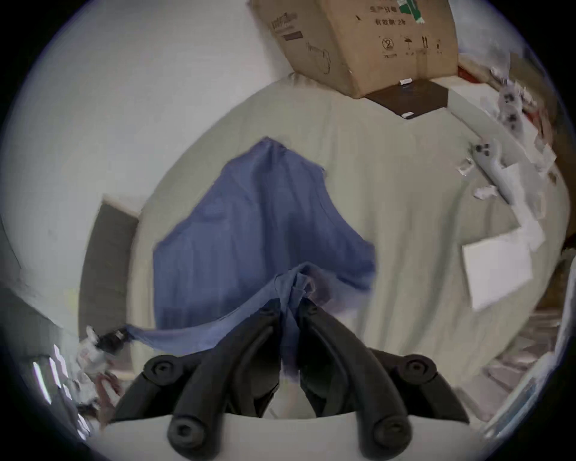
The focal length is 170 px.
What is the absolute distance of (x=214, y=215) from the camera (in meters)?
0.388

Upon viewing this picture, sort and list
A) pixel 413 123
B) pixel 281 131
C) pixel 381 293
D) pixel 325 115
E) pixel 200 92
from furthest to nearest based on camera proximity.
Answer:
pixel 200 92
pixel 281 131
pixel 325 115
pixel 413 123
pixel 381 293

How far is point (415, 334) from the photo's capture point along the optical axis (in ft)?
0.475

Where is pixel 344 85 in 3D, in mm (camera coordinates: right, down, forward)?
(161, -411, 351)

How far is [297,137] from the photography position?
379 mm

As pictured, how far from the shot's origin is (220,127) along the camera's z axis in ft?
2.330

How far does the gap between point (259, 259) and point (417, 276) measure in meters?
0.232

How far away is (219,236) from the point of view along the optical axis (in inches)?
13.87

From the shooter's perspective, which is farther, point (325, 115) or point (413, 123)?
point (325, 115)

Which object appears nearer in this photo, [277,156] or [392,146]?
[392,146]

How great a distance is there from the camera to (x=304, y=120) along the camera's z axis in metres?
0.397

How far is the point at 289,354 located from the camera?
8.3 centimetres

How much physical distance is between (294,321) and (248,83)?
3.342ft

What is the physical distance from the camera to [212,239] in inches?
14.42

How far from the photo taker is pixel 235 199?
0.358 metres

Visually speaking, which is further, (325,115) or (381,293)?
(325,115)

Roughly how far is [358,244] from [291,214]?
115 mm

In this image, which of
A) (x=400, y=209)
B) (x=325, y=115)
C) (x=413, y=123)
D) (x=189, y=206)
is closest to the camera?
(x=400, y=209)

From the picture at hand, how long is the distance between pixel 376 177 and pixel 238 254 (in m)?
0.275

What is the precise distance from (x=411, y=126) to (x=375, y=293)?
328mm

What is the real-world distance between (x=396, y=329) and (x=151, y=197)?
4.872 ft

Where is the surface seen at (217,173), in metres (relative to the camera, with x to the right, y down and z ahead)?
(-0.228, -0.185, 0.504)

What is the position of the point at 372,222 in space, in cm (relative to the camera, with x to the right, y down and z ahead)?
(12.2, -1.1, 22.7)
